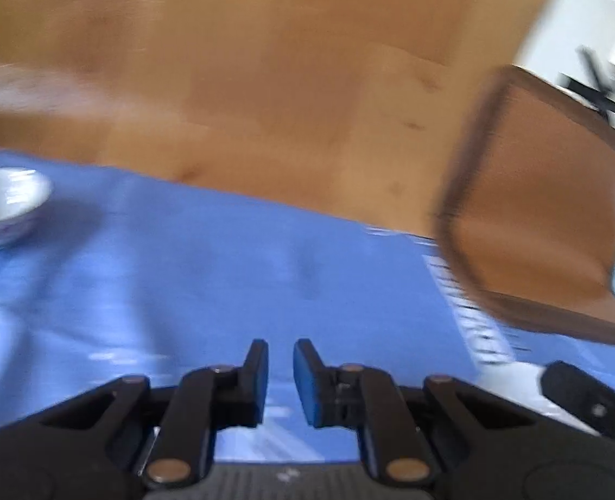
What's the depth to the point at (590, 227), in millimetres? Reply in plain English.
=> The distance from the camera to the point at (590, 227) is 485 millimetres.
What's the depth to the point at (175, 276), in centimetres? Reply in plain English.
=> In camera coordinates, the point at (175, 276) has a depth of 27.7 centimetres.
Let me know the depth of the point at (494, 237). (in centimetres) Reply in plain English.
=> The camera sees the point at (494, 237) at a depth of 47.2 centimetres.
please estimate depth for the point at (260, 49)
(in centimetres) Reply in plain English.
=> The camera is separated from the point at (260, 49) by 38.4 centimetres.
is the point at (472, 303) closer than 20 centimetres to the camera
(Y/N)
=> N
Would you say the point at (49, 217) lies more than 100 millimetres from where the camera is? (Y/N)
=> Y
